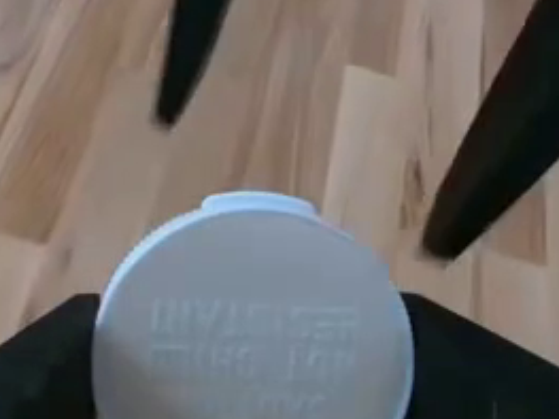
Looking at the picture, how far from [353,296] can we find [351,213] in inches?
11.64

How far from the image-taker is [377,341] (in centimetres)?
9.7

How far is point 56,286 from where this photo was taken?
324 millimetres

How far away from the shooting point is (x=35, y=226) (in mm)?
334

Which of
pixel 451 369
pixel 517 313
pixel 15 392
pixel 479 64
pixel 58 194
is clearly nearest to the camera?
pixel 15 392

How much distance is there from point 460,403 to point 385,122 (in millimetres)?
351

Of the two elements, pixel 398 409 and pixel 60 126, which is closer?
pixel 398 409

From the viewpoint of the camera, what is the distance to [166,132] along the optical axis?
1.247ft

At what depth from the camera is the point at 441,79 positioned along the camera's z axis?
45.5cm

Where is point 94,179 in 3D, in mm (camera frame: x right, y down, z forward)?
(-98, -16, 355)

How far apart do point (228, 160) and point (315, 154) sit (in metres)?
0.052

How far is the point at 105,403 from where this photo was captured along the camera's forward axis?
0.090 meters

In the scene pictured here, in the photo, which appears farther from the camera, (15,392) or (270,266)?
(270,266)

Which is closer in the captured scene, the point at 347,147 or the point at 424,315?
the point at 424,315

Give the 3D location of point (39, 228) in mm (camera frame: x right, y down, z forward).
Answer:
(-121, 10, 334)

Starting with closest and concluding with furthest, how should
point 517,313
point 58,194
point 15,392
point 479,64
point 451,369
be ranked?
point 15,392
point 451,369
point 58,194
point 517,313
point 479,64

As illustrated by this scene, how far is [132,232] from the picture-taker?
0.347 metres

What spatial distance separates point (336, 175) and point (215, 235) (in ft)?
1.019

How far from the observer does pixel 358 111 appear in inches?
16.72

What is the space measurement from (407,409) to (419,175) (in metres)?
0.324

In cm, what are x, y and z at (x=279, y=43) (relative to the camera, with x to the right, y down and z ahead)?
(-0.1, -10.4, 43.4)

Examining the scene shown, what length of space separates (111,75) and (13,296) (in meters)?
0.143

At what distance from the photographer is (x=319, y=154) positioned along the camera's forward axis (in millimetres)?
403
